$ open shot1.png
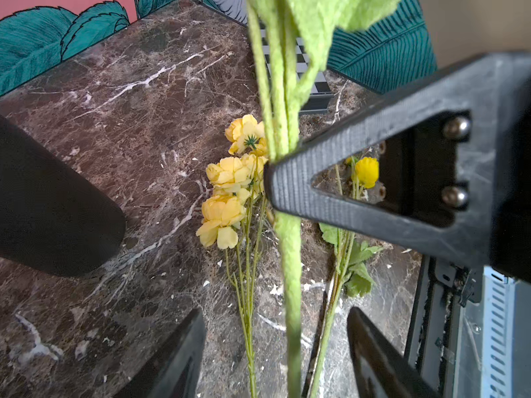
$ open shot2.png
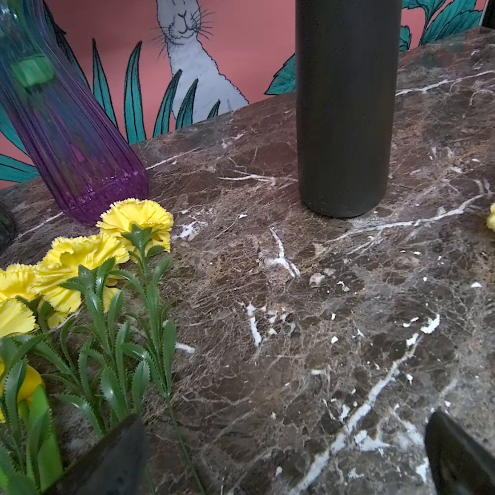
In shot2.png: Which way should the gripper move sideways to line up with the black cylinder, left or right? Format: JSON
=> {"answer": "right"}
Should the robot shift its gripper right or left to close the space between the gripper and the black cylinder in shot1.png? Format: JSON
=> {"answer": "left"}
